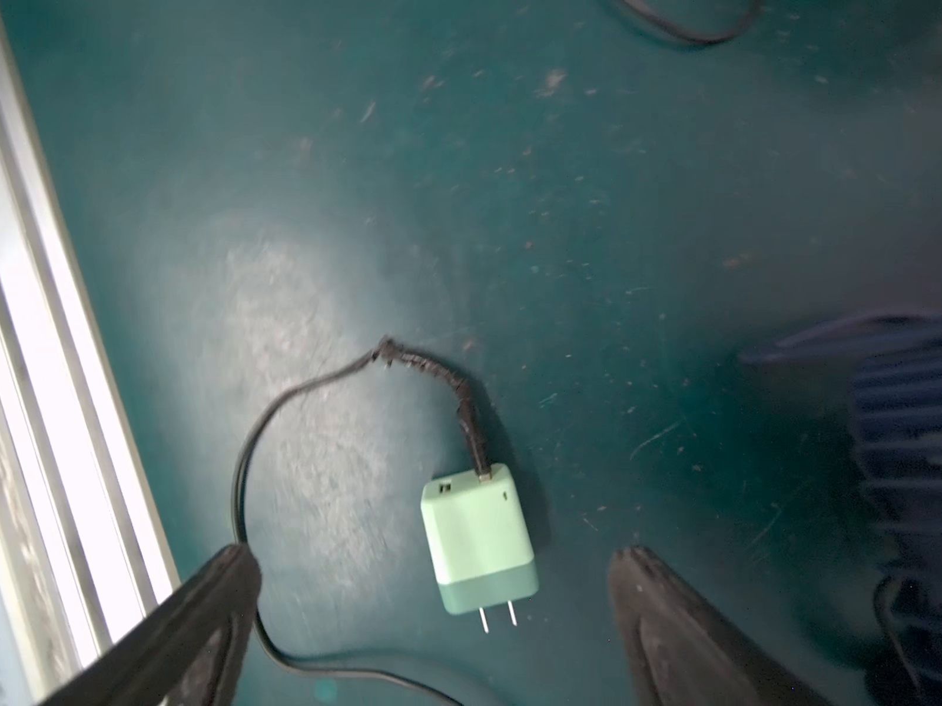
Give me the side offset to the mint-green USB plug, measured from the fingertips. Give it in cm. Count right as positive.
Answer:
2.1
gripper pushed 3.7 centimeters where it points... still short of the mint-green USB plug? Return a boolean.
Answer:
true
